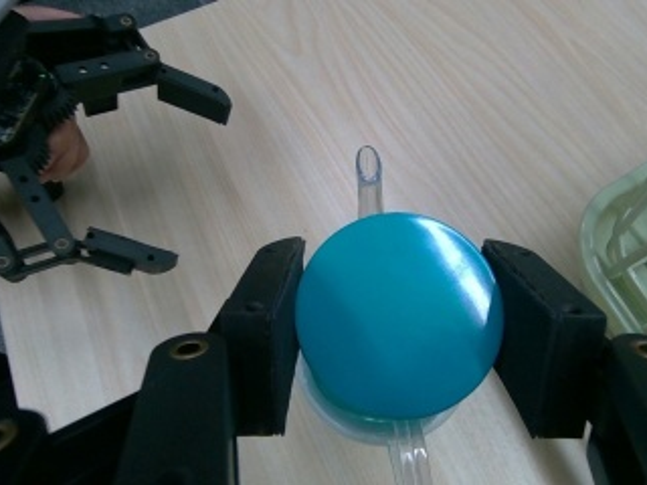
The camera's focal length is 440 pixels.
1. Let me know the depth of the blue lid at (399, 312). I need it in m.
0.076m from the camera.
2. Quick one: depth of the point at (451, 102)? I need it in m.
0.302m.
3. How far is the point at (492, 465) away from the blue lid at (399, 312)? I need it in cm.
Approximately 19.1cm.
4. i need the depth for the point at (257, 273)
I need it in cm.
About 8.3cm.
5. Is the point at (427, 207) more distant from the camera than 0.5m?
no
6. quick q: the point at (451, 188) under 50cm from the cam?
yes
